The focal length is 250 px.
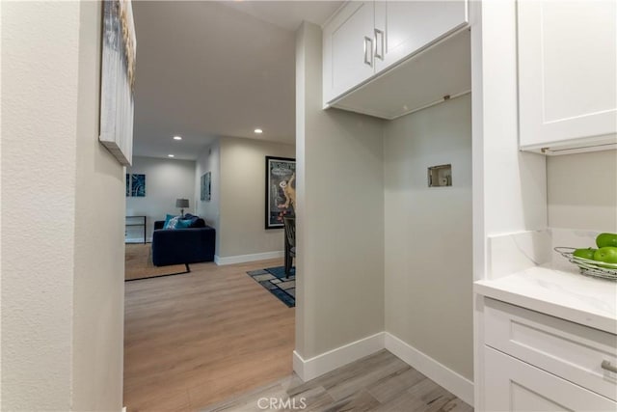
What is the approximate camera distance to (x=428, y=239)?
1708 mm

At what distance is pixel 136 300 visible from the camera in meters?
3.05

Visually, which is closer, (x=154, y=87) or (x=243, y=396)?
(x=243, y=396)

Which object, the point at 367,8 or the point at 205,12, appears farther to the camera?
the point at 205,12

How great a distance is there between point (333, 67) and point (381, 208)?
1088 mm

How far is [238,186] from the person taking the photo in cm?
491

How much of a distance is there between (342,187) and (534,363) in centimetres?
131

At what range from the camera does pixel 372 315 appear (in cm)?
197

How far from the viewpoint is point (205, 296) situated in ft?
10.5

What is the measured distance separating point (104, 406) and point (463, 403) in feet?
5.79

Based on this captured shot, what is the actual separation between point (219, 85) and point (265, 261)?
3.30m

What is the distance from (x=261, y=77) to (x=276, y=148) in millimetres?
2778

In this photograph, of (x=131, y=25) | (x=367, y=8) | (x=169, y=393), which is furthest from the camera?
(x=169, y=393)

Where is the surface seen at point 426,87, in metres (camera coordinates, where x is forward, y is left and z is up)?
(1.42, -0.67, 0.67)

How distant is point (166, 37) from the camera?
1.86m

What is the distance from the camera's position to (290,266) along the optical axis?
4039mm

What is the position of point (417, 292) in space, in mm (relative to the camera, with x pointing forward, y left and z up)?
(1783, -778, -617)

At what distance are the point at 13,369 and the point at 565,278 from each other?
149 cm

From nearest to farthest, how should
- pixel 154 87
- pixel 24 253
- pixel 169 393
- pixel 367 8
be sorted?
pixel 24 253
pixel 367 8
pixel 169 393
pixel 154 87

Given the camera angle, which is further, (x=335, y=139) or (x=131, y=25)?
(x=335, y=139)

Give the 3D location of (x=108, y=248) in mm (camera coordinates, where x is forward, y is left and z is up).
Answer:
(892, 712, -151)

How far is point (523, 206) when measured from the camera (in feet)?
3.43

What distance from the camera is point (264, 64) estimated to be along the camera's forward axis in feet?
7.38
